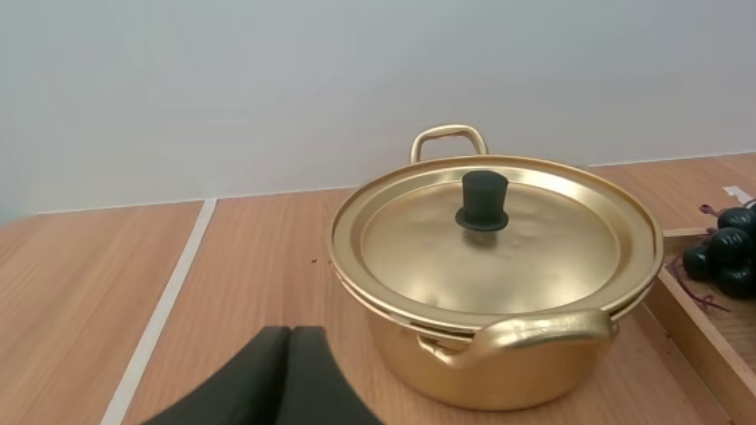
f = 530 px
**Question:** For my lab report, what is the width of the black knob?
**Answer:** About 2.0 cm.

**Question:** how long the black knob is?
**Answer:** 3.1 cm end to end.

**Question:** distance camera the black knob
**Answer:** 26.5 cm.

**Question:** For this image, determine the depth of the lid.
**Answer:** The depth is 26.2 cm.

